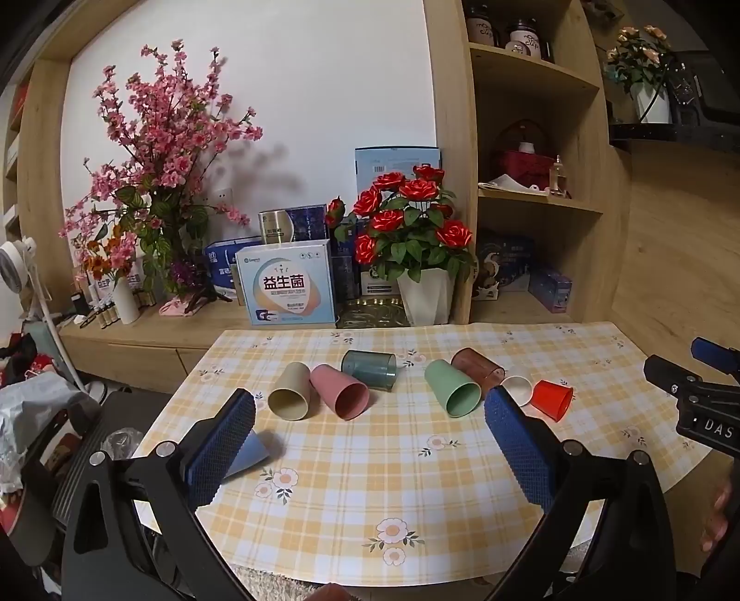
Guess how far the surface at 221,117 is from the lens. 81.3 centimetres, roughly.
Guess how far the surface at 465,530 is from the lens. 26.7 centimetres, roughly.
Guess how far the surface at 394,140 is from the lens. 86.1 centimetres, roughly.
Guess how far the surface at 195,470 is from the lens. 6.3 centimetres, roughly.
Guess how far the surface at 348,219 is from the lens. 70.6 centimetres, roughly.
Guess how far the surface at 320,473 is from the lens. 36.9 centimetres, roughly.
Estimate the camera's range to the surface at 565,468. I'd say 5.9 centimetres.
